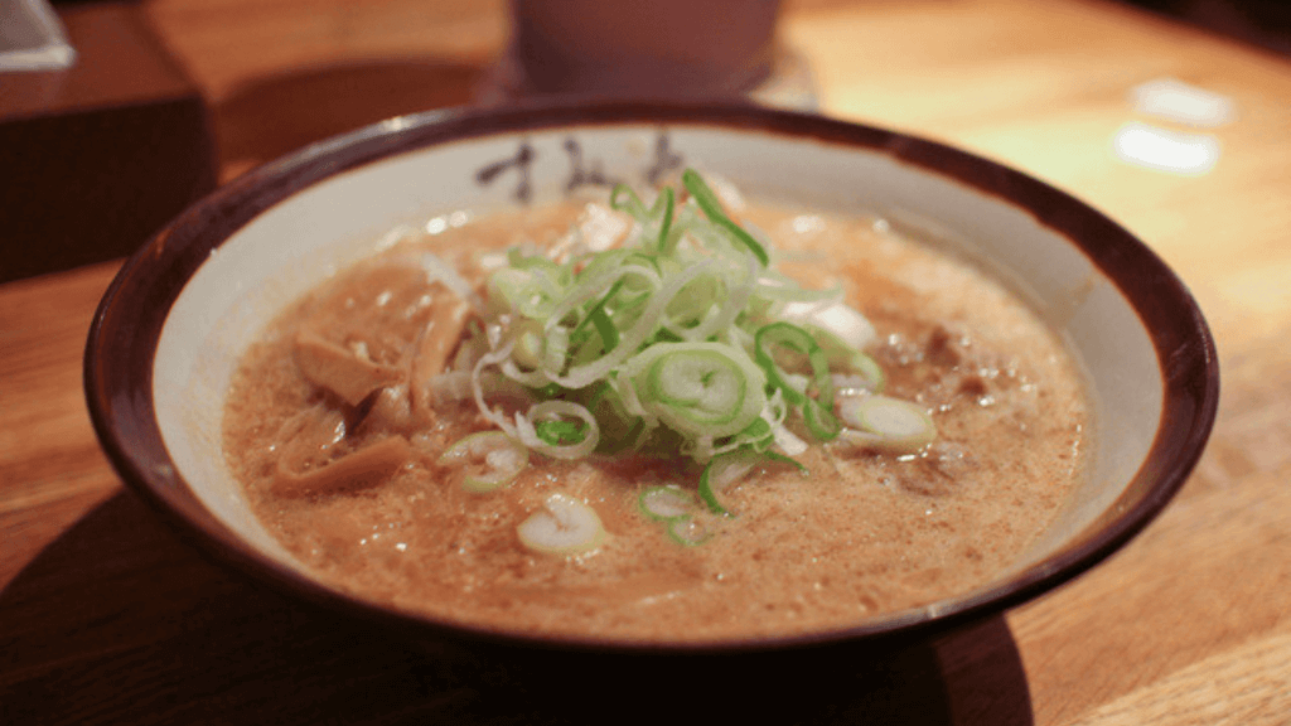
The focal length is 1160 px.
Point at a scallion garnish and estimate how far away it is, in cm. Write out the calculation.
Position in the image: (677, 356)
Endpoints: (475, 335), (924, 414)
Apparent size = sqrt((924 - 475)**2 + (414 - 335)**2) = 456 px
True size ~ 8.7 cm
Distance from the camera = focal length * true size / apparent size = 1160 * 8.7 / 456 = 22.1 cm
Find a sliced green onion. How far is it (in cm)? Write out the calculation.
Position in the image: (699, 386)
Endpoints: (624, 369), (764, 402)
Apparent size = sqrt((764 - 624)**2 + (402 - 369)**2) = 144 px
True size ~ 2.6 cm
Distance from the camera = focal length * true size / apparent size = 1160 * 2.6 / 144 = 20.9 cm
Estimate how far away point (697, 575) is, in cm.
19.1
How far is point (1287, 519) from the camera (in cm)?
23.5
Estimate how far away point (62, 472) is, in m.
0.235
